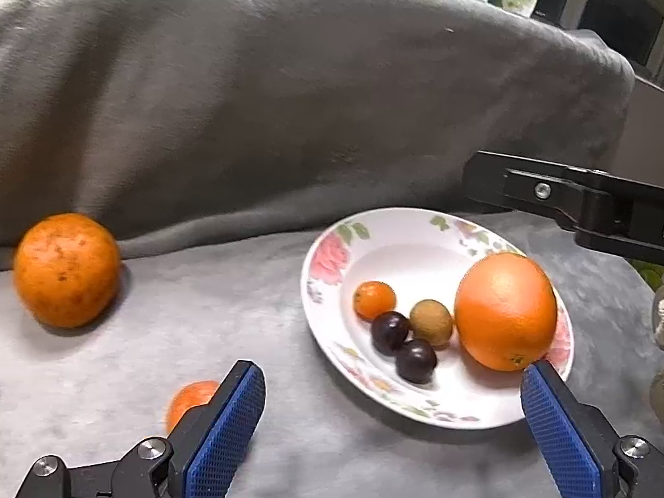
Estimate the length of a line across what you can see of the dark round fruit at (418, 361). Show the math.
Physical span ≈ 2.3 cm
Edge pixels: (398, 351), (434, 369)
Span in the image = √((434 − 398)² + (369 − 351)²) = 40 px
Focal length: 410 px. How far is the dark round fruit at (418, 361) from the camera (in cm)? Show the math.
Depth = focal length × physical span / span in the image = 410 × 2.3 / 40 = 23.6 cm
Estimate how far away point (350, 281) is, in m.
0.26
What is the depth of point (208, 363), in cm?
20.4
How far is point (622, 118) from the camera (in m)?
0.40
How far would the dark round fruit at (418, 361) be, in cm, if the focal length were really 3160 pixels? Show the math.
Depth = focal length × physical span / span in the image = 3160 × 2.3 / 40 = 181.7 cm
